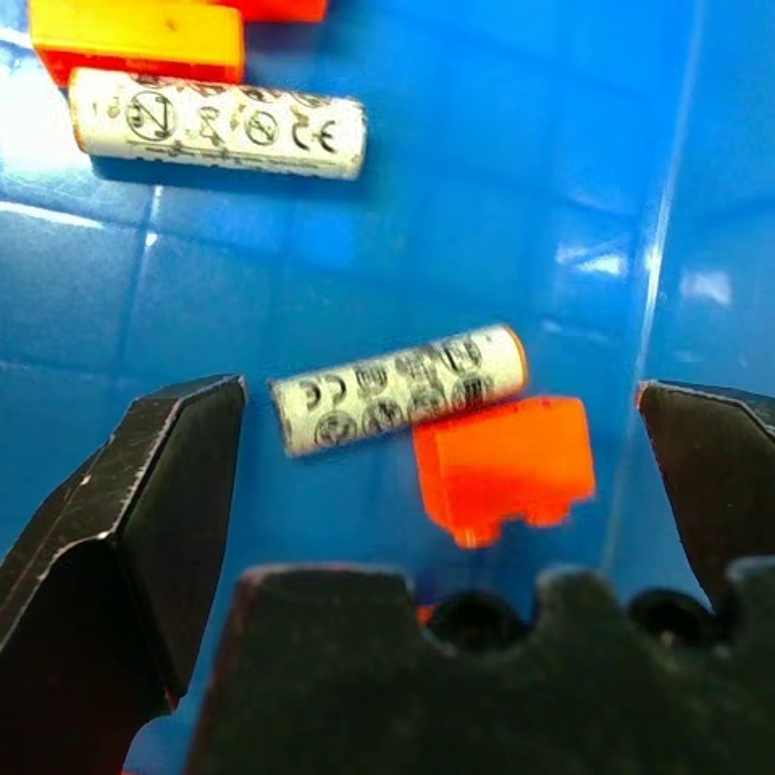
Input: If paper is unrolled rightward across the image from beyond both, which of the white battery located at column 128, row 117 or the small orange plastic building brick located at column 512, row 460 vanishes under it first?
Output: the white battery
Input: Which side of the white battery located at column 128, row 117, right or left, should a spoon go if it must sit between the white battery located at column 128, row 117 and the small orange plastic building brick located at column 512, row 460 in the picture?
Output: right
